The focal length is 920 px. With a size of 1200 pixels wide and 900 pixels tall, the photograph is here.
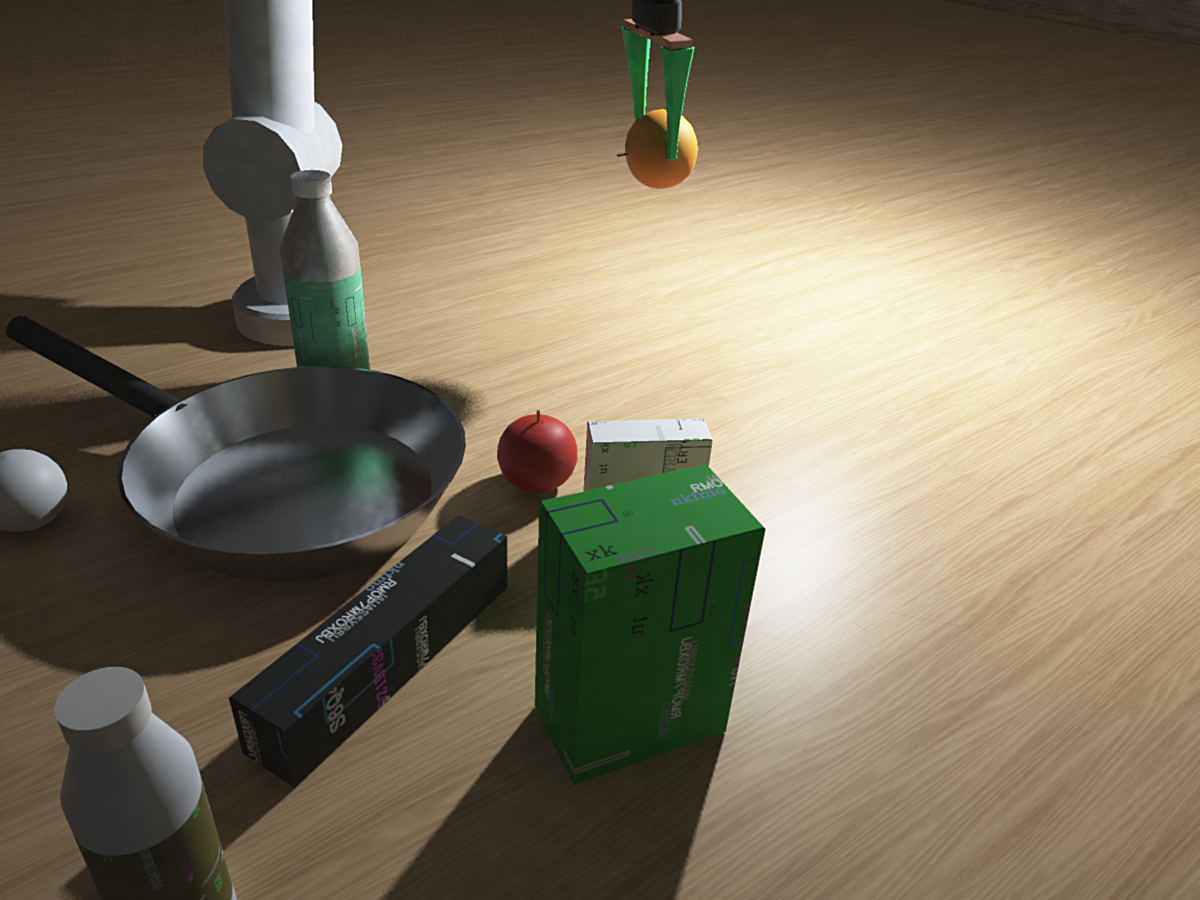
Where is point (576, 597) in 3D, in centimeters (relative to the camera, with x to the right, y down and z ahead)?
(-1.1, 6.9, 43.3)

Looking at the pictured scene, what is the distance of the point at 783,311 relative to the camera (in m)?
1.01

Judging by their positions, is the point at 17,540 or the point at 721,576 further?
the point at 17,540

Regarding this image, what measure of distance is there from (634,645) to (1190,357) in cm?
82.0

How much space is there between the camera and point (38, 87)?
1610mm

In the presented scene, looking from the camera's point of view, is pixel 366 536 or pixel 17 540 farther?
pixel 17 540

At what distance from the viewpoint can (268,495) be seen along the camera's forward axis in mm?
688

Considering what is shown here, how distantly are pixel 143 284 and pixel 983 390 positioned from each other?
2.846ft

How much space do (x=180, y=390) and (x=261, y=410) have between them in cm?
10.9

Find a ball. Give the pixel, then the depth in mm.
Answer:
[29, 490], 617 mm

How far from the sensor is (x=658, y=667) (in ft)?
1.55

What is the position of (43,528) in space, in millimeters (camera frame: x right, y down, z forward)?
(-391, 55, 650)

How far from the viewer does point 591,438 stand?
2.086 ft

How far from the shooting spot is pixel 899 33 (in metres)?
2.56

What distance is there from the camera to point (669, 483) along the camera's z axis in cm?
47.6

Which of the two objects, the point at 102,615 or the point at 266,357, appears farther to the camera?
the point at 266,357

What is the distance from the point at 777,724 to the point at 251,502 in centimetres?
40.5

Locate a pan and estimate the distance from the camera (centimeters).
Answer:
(277, 462), 72.3 centimeters

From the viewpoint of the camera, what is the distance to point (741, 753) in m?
0.52
